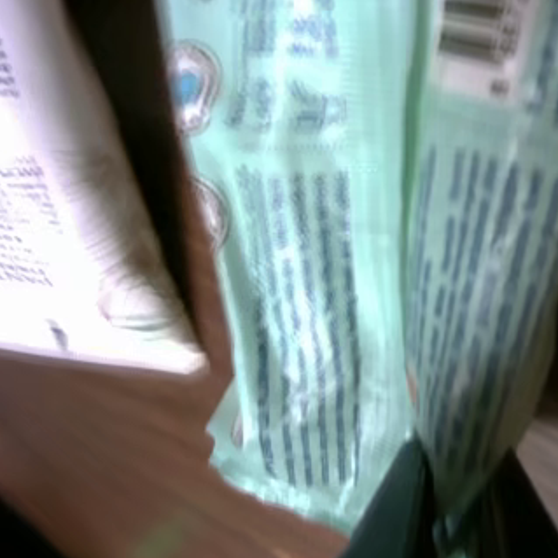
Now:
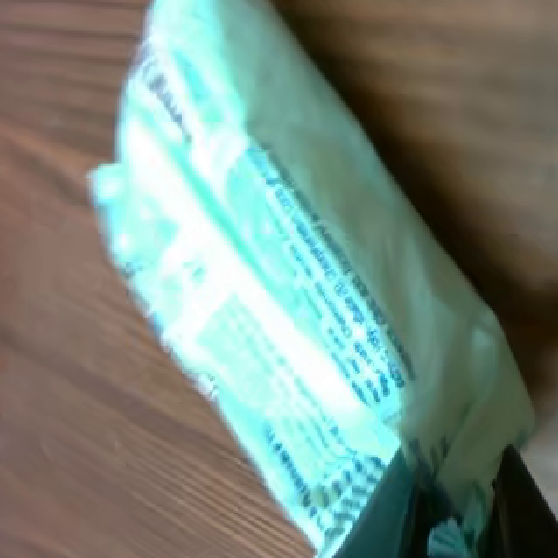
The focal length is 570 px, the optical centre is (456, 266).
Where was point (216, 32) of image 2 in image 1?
out of view
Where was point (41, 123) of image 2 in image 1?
out of view
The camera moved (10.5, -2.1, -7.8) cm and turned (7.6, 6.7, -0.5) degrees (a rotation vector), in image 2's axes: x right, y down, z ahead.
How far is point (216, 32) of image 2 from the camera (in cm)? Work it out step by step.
Match in image 1: out of view, so can't triangulate
Estimated depth: about 9.9 cm
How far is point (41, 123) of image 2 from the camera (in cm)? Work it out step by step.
Match in image 1: out of view, so can't triangulate
Estimated depth: about 16.1 cm
